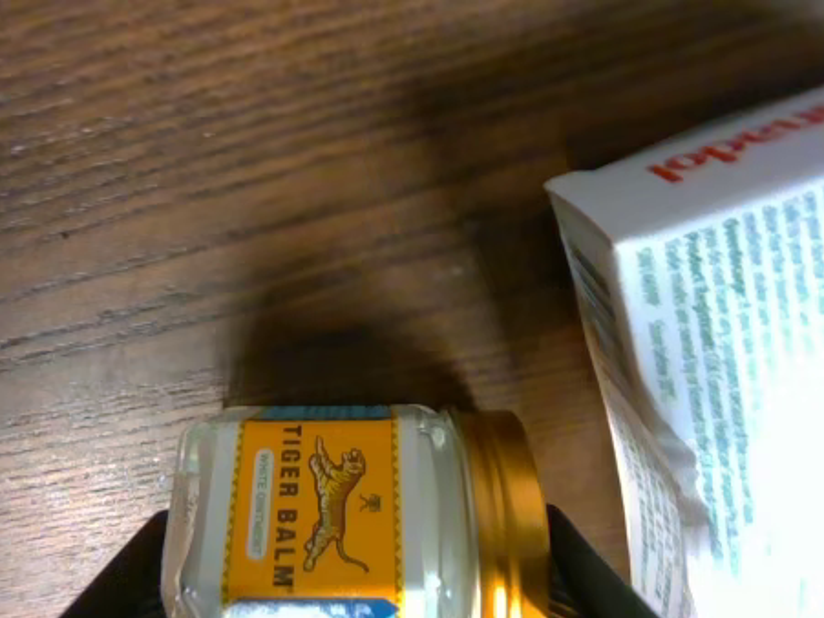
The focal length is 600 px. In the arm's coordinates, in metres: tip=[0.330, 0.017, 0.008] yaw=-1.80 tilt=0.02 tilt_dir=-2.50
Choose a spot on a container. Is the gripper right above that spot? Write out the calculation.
Container: pixel (359, 531)
Going straight down, the gripper lands at: (358, 460)
Gap right in the image ≈ 0.000 m
Gap up in the image ≈ 0.017 m (measured in the arm's xy plane; from this camera angle, the point appears below the landing spot)
Image right, in the arm's axes = (cos(yaw), sin(yaw)) = (cos(-1.80), sin(-1.80)) = (-0.227, -0.974)
Image up, in the arm's axes = (-sin(yaw), cos(yaw)) = (0.974, -0.227)
Move = gap right × image right + gap up × image up = 0.000 × (-0.227, -0.974) + 0.017 × (0.974, -0.227) = (0.017, -0.004) m
Target = tip + move = (0.330, 0.017) + (0.017, -0.004) = (0.347, 0.013) m
Length of the move = √(0.017² + (-0.004)²) = 0.017 m
Lined up (within 0.02 m)? 0.017 < 0.02, so yes
